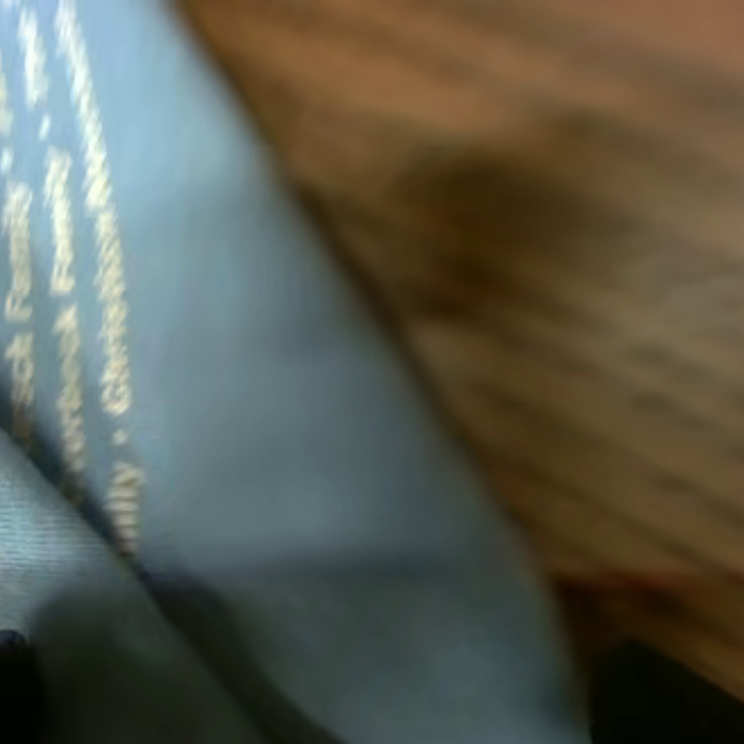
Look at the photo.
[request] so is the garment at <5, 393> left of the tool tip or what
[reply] yes
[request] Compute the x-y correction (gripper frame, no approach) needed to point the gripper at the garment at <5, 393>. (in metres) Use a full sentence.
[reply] Aligning the claw with the garment at <5, 393> in the gripper's own frame takes 0.046 m to the left and 0.027 m up.
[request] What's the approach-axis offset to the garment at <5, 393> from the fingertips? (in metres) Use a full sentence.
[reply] The forward distance from the fingertips along the gripper's pointing direction to the garment at <5, 393> is 0.028 m.
